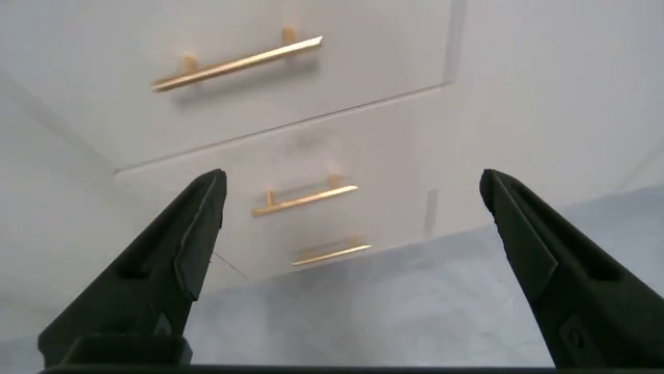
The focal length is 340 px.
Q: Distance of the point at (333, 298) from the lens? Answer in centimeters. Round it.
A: Looks like 89 cm.
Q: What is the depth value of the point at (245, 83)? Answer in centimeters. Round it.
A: Roughly 33 cm from the viewpoint.
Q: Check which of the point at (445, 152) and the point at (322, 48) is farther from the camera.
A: Looks like the point at (445, 152).
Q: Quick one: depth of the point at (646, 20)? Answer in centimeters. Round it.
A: The point at (646, 20) sits about 36 cm away.
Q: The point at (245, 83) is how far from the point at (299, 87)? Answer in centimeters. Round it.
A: It comes to 5 cm.
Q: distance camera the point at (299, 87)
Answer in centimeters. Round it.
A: Roughly 35 cm.
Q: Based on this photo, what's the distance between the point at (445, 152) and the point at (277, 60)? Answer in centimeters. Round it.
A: About 27 cm, straight-line.
